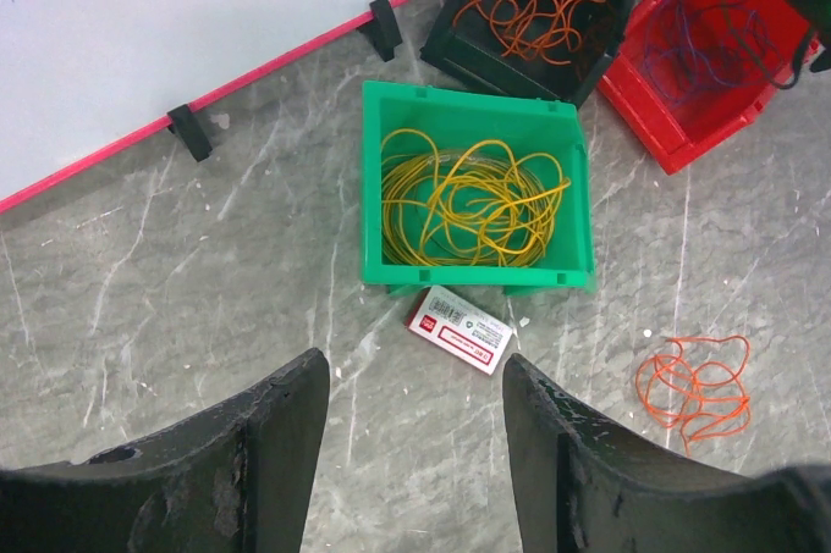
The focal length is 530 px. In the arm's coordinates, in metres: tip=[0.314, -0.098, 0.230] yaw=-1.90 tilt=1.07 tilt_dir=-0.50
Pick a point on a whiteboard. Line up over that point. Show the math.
Whiteboard: pixel (50, 73)
Spot straight below the gripper: (333, 370)
Gap right in the picture ≈ -0.164 m
Gap up in the picture ≈ 0.156 m
Picture right, in the arm's axes = (cos(yaw), sin(yaw)) = (cos(-1.90), sin(-1.90)) = (-0.323, -0.946)
Picture up, in the arm's axes = (-sin(yaw), cos(yaw)) = (0.946, -0.323)
Move = gap right × picture right + gap up × picture up = -0.164 × (-0.323, -0.946) + 0.156 × (0.946, -0.323) = (0.201, 0.105) m
Target = tip + move = (0.314, -0.098) + (0.201, 0.105) = (0.515, 0.007) m
Length of the move = √(0.201² + 0.105²) = 0.227 m
Already lined up (within 0.02 m)? 0.227 ≥ 0.02, so no
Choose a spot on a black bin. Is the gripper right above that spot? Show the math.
Black bin: pixel (464, 49)
Spot straight below the gripper: (333, 370)
Gap right in the picture ≈ 0.078 m
Gap up in the picture ≈ 0.226 m
Picture right, in the arm's axes = (cos(yaw), sin(yaw)) = (cos(-1.90), sin(-1.90)) = (-0.323, -0.946)
Picture up, in the arm's axes = (-sin(yaw), cos(yaw)) = (0.946, -0.323)
Move = gap right × picture right + gap up × picture up = 0.078 × (-0.323, -0.946) + 0.226 × (0.946, -0.323) = (0.189, -0.147) m
Target = tip + move = (0.314, -0.098) + (0.189, -0.147) = (0.503, -0.245) m
Length of the move = √(0.189² + (-0.147)²) = 0.239 m
Lined up (within 0.02 m)? 0.239 ≥ 0.02, so no
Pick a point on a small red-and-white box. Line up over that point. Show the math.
Small red-and-white box: pixel (446, 320)
Spot straight below the gripper: (333, 370)
Gap right in the picture ≈ 0.075 m
Gap up in the picture ≈ 0.036 m
Picture right, in the arm's axes = (cos(yaw), sin(yaw)) = (cos(-1.90), sin(-1.90)) = (-0.323, -0.946)
Picture up, in the arm's axes = (-sin(yaw), cos(yaw)) = (0.946, -0.323)
Move = gap right × picture right + gap up × picture up = 0.075 × (-0.323, -0.946) + 0.036 × (0.946, -0.323) = (0.010, -0.083) m
Target = tip + move = (0.314, -0.098) + (0.010, -0.083) = (0.324, -0.181) m
Length of the move = √(0.010² + (-0.083)²) = 0.084 m
Already lined up (within 0.02 m)? 0.084 ≥ 0.02, so no
